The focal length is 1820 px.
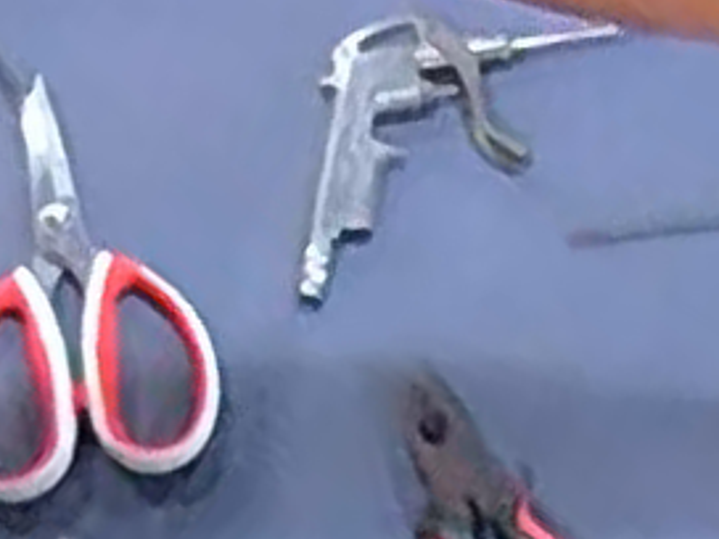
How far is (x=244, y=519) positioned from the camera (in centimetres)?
64.6

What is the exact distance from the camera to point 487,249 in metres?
0.712

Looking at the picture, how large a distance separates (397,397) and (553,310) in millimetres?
72

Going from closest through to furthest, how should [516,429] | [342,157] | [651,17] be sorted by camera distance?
[651,17] → [516,429] → [342,157]

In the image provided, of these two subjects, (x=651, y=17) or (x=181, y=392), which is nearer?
(x=651, y=17)

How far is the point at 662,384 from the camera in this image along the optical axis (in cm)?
67.4

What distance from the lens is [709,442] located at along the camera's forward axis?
0.659 meters

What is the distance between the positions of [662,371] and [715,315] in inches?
1.29

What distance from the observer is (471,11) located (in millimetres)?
767

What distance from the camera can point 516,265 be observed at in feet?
2.322

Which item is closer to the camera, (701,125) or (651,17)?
(651,17)

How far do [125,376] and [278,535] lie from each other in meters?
0.089

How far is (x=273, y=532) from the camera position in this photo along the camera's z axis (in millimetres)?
642

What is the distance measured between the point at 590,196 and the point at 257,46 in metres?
0.157

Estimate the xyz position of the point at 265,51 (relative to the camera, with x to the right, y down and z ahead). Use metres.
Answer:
(-0.039, -0.092, 0.769)

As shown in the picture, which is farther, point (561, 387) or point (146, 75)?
point (146, 75)

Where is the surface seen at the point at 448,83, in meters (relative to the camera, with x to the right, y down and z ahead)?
(0.036, -0.076, 0.747)

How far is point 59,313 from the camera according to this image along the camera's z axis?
70.1 centimetres

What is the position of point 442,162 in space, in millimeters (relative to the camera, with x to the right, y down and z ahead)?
(33, -43, 731)

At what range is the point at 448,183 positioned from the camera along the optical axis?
0.728 meters

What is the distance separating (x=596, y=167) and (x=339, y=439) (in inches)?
6.31

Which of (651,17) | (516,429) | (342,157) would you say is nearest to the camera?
(651,17)

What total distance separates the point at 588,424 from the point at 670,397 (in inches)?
1.29
